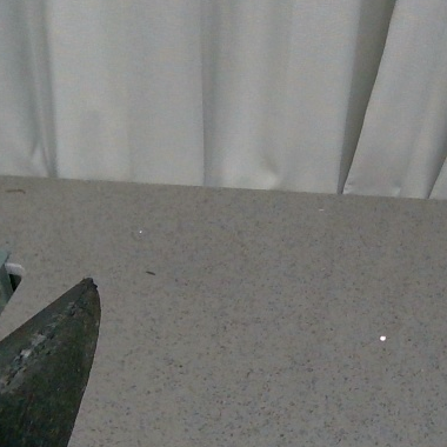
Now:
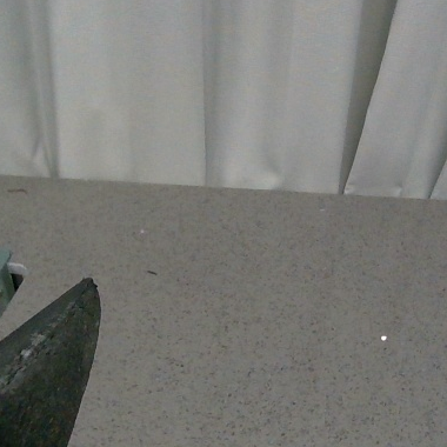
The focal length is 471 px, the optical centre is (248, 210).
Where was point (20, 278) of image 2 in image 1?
[18, 278]
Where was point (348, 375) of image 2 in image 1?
[347, 376]
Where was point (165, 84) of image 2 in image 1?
[163, 83]
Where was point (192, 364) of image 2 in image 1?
[190, 364]
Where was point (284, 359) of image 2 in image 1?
[282, 359]
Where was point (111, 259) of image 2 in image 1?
[109, 259]
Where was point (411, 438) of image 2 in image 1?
[410, 438]
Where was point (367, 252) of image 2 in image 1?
[366, 252]
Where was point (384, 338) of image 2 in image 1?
[383, 338]
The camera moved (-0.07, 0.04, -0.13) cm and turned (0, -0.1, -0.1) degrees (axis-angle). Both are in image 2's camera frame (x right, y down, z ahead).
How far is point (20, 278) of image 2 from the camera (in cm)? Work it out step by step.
Match in image 1: (18, 278)
Lens distortion: small
Without the rotation = (18, 278) rotated by (0, 0.1, 0.1) degrees = (19, 278)
Disparity in x = 19 - 20 = -1 px, too small to triangulate
Depth ≈ 50.9 cm
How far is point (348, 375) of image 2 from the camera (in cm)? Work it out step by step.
Match in image 1: (347, 376)
Lens distortion: small
Without the rotation = (347, 376) rotated by (0, 0.1, 0.1) degrees = (348, 376)
Disparity in y = 376 - 375 = 1 px, too small to triangulate
Depth ≈ 41.6 cm
